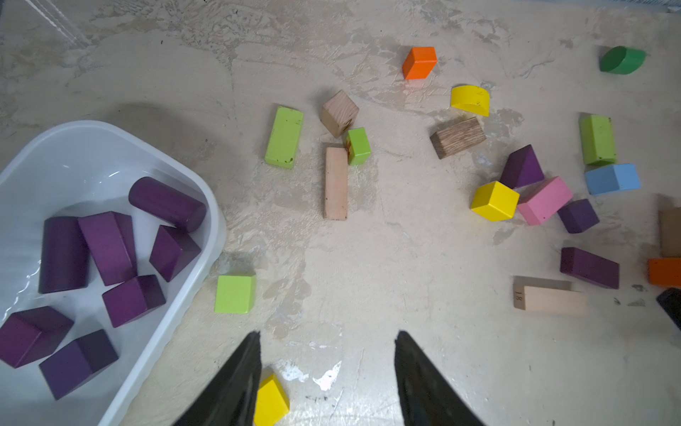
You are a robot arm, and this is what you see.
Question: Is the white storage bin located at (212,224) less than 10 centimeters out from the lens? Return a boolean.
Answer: False

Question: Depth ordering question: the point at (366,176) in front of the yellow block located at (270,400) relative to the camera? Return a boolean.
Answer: False

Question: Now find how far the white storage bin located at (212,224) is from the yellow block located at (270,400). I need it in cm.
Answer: Roughly 15.3 centimeters.

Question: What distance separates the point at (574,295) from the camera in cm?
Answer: Roughly 26.0 centimeters.

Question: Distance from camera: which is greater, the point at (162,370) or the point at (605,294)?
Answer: The point at (605,294).

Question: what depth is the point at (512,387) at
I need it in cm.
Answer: Roughly 24.9 centimeters.

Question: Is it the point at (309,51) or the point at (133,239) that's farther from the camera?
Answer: The point at (309,51).

